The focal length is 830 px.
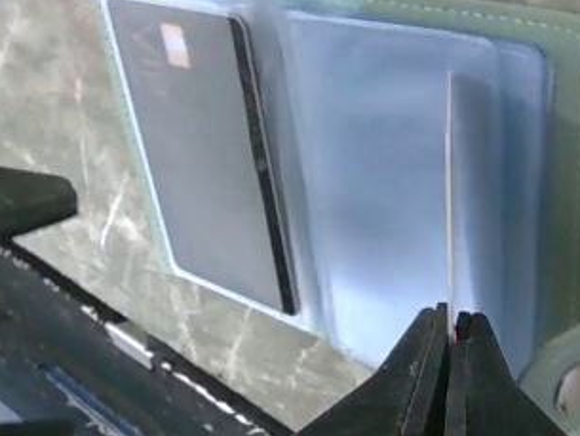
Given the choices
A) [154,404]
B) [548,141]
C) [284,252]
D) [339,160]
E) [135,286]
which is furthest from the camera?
[154,404]

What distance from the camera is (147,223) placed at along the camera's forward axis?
302 millimetres

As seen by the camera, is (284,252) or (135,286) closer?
(284,252)

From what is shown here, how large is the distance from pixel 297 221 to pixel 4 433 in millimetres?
83

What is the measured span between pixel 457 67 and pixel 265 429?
183 millimetres

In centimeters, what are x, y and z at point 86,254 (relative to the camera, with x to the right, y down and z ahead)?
(-7.7, 1.4, 35.2)

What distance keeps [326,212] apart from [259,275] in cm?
4.4

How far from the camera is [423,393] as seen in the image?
3.87 inches

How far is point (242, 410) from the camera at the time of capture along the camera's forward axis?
1.029ft

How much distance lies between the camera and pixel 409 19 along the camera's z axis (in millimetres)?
173

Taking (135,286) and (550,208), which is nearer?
(550,208)

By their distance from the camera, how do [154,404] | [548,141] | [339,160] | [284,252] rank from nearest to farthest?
1. [548,141]
2. [339,160]
3. [284,252]
4. [154,404]

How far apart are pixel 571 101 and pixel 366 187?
6.1 cm

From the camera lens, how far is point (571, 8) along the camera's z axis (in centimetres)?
14.5

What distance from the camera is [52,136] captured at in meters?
0.33

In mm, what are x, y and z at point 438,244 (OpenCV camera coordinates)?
(34, 6, 188)

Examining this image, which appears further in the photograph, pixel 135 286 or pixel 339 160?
pixel 135 286

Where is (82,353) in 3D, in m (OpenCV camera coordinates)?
(-0.089, 0.060, 0.398)

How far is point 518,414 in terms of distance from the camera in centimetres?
8.9

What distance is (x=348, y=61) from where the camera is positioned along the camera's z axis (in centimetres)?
18.6

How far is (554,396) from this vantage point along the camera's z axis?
0.450 ft

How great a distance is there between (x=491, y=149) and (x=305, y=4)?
2.29 inches

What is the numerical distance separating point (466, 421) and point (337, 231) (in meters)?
0.13
